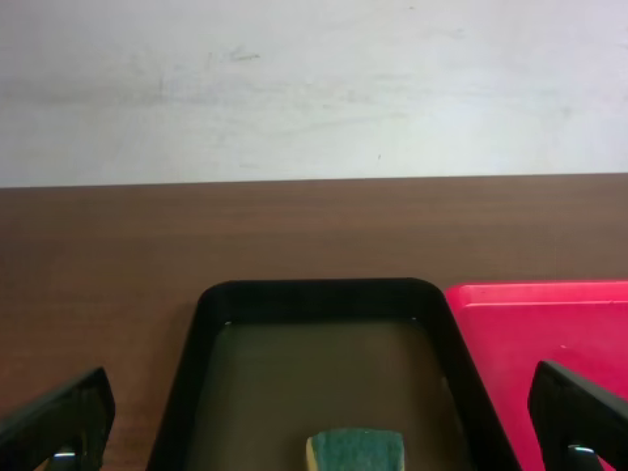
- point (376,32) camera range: 53.4cm
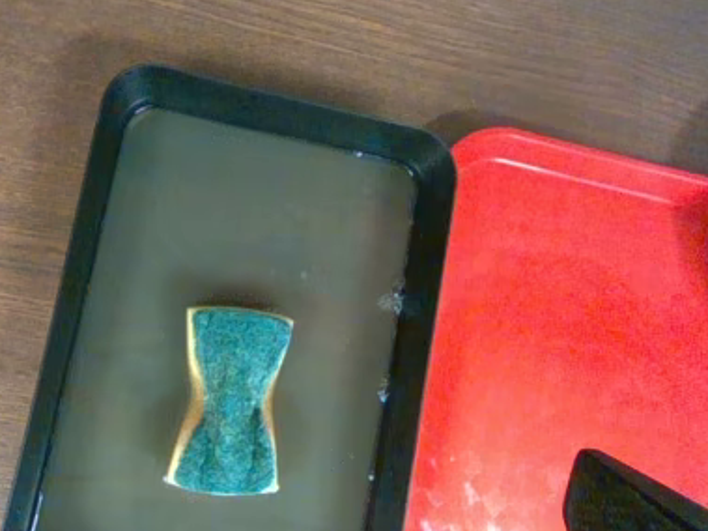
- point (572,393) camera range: 38.0cm
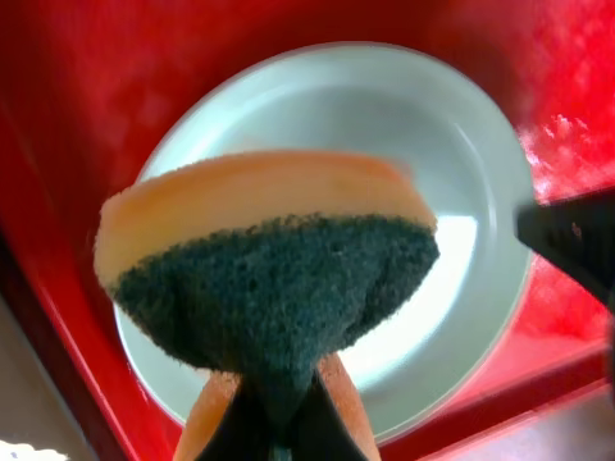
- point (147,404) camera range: 18.6cm
